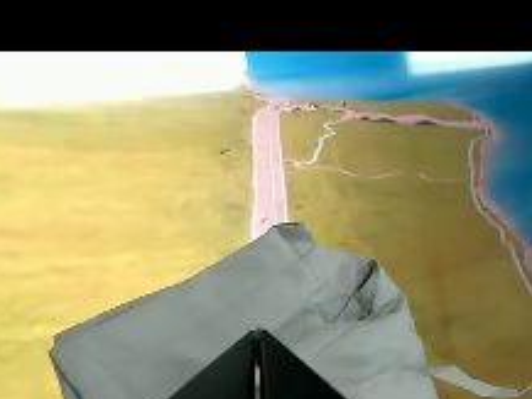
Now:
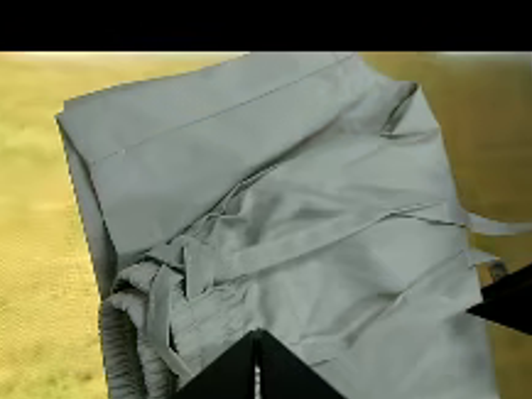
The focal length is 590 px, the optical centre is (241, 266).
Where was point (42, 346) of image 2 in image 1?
out of view
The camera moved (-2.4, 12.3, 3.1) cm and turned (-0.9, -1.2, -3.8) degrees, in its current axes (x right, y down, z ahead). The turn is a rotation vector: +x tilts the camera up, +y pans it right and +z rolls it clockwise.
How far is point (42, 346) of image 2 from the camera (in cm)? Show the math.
Same point in image 1: out of view, so can't triangulate
Depth ≈ 31.5 cm
